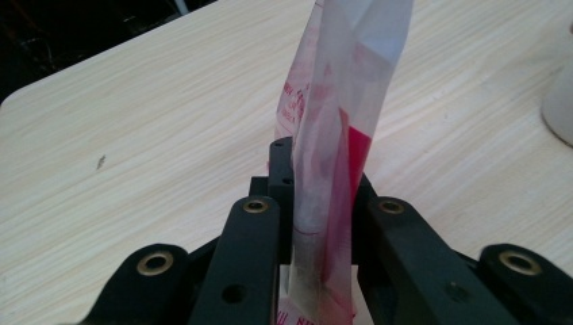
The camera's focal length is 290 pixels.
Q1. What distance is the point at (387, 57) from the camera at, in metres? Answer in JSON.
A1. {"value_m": 0.064}

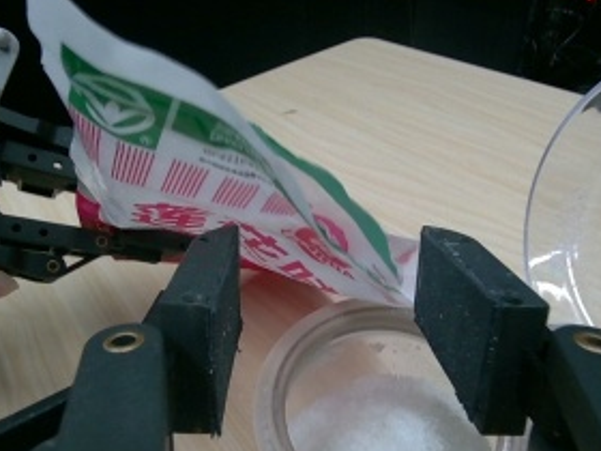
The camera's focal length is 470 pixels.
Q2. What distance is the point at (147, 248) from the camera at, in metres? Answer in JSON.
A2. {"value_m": 0.214}

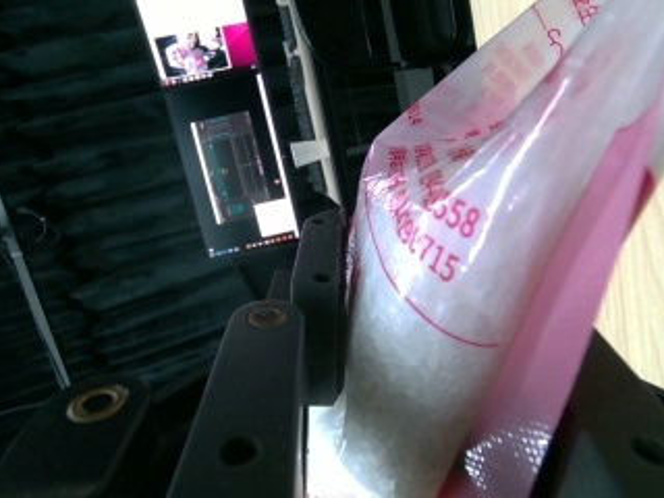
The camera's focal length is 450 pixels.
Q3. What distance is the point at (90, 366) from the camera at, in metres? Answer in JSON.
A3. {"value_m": 2.438}

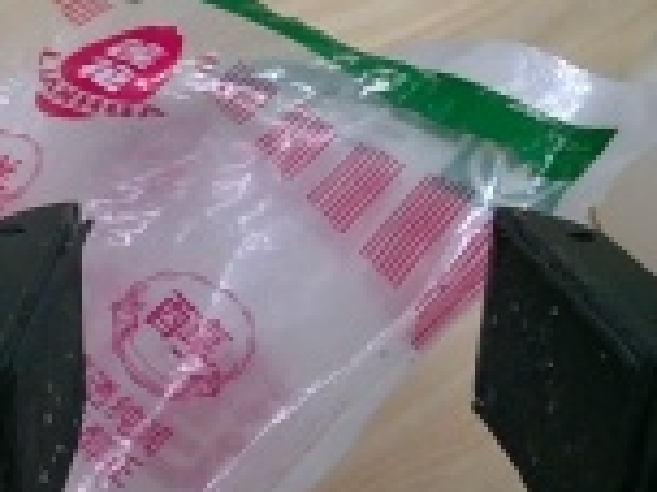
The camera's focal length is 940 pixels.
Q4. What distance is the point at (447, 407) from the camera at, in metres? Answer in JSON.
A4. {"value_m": 0.174}

